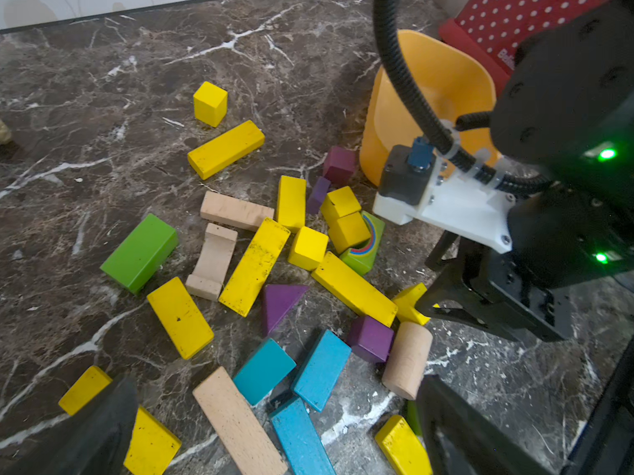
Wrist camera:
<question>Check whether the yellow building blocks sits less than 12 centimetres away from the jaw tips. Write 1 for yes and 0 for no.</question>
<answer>0</answer>
